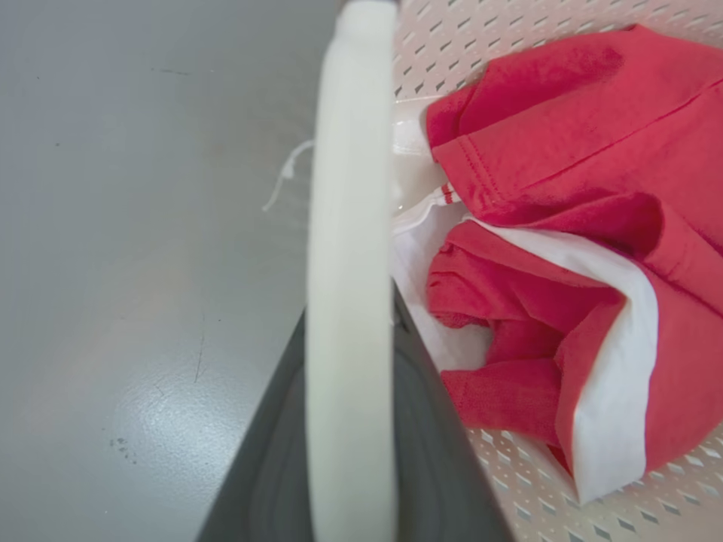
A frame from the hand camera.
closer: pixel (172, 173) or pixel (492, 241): Pixel (492, 241).
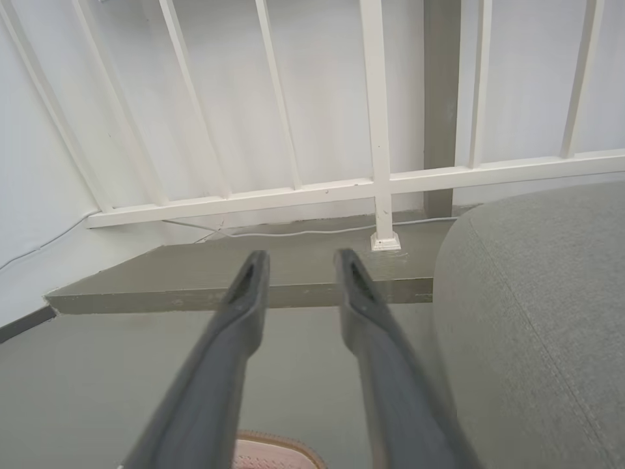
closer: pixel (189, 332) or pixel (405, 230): Pixel (189, 332).
